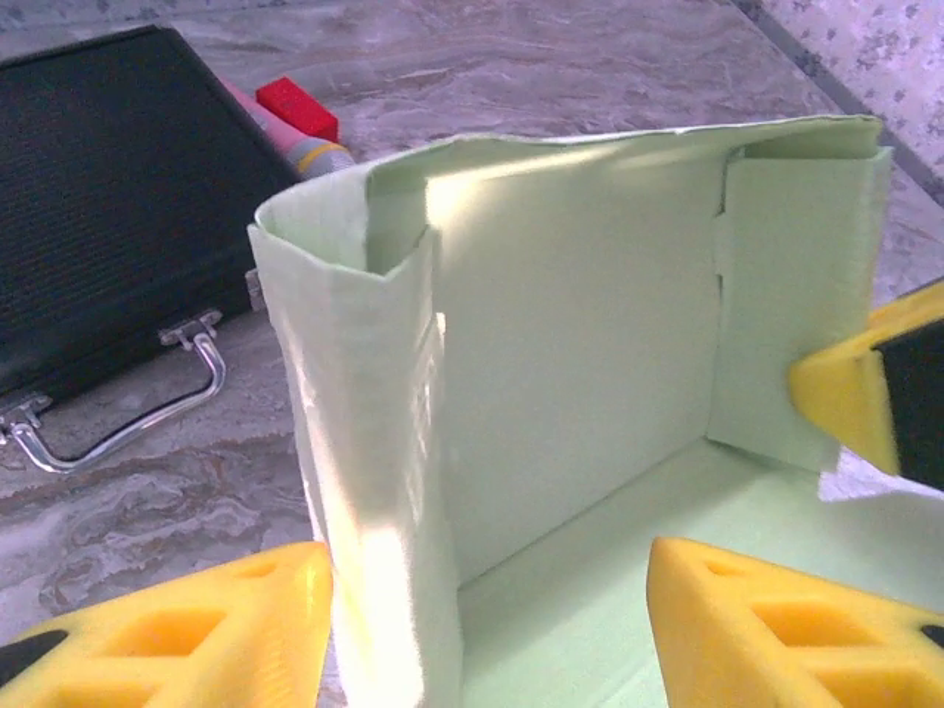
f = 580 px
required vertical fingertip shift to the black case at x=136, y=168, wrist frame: Up by 2.6 cm
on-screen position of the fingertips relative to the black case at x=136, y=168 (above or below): Below
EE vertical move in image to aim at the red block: Up
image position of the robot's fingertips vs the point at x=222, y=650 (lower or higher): Higher
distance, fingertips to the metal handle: 30.2 cm
